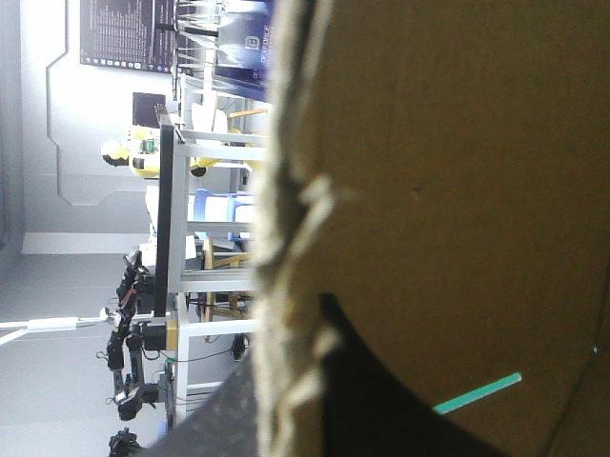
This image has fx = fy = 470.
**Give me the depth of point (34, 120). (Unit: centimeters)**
476.9 centimeters

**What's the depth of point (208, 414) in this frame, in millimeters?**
69 millimeters

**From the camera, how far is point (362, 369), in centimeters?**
8.1 centimeters

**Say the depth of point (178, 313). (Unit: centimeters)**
219.2 centimeters

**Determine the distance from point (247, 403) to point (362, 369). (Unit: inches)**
0.8 inches

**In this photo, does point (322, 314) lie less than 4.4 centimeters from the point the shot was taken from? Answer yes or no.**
No

